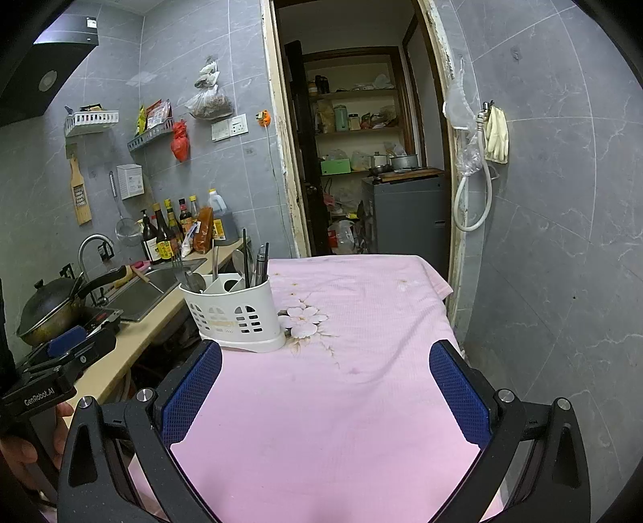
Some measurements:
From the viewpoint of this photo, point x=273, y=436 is 260 millimetres away.
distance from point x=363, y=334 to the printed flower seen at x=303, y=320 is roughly 128 millimetres
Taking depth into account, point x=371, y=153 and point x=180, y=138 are 1670 millimetres apart.
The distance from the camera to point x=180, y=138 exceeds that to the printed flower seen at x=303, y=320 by 344 millimetres.
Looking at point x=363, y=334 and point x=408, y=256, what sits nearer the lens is point x=363, y=334.
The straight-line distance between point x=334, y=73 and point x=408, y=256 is 2056 millimetres.
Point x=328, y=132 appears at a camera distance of 1914 millimetres.
